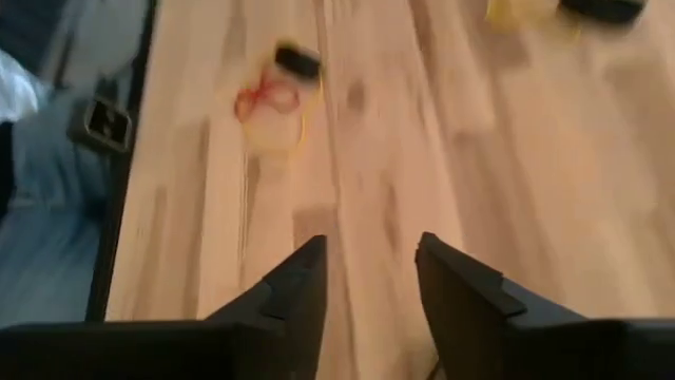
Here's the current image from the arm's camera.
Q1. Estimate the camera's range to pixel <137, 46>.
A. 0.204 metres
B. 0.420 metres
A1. B. 0.420 metres

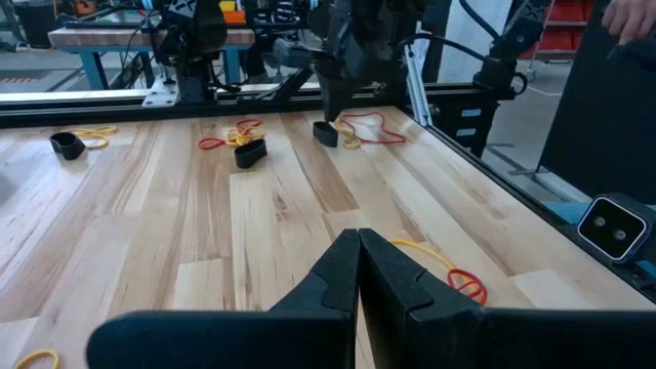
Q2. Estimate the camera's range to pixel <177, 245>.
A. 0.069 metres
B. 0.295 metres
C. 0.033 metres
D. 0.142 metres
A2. B. 0.295 metres

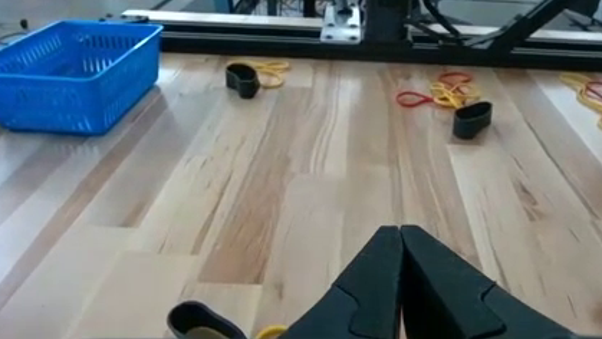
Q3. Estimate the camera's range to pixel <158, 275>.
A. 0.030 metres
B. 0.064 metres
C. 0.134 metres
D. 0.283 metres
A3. D. 0.283 metres

